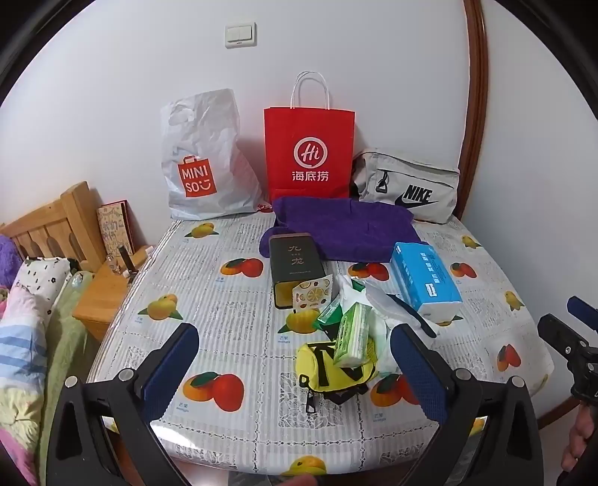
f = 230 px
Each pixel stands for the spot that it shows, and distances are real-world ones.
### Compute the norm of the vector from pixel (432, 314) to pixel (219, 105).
I get 56.7 centimetres.

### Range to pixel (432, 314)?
It's 31.6 centimetres away.

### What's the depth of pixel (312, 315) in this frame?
Depth: 35.4 centimetres.

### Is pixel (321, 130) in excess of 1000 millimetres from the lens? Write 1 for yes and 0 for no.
0

